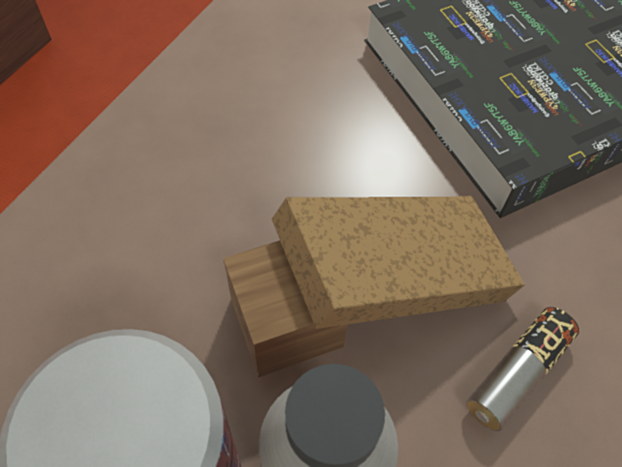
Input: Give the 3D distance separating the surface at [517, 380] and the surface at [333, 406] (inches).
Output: ~6.2 inches
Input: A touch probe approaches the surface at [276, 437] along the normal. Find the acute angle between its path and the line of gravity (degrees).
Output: ~67 deg
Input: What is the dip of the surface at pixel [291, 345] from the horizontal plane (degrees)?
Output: ~90 deg
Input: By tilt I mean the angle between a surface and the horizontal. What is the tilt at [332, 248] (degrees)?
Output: ~27 deg
